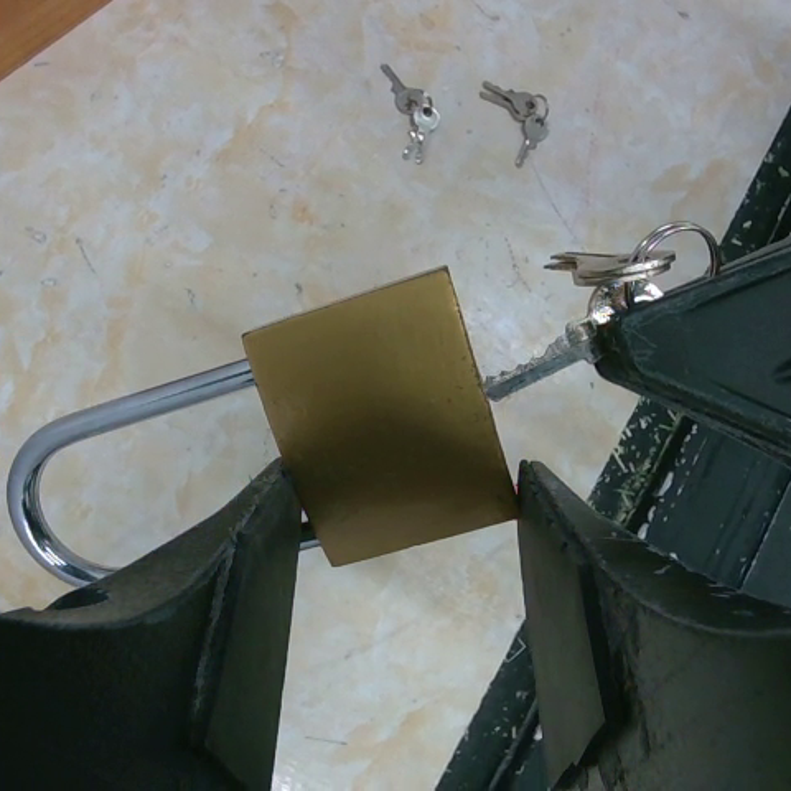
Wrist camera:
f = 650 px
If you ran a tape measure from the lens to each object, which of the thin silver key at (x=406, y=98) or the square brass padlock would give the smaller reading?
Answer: the square brass padlock
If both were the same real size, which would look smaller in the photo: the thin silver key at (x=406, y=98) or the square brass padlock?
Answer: the thin silver key
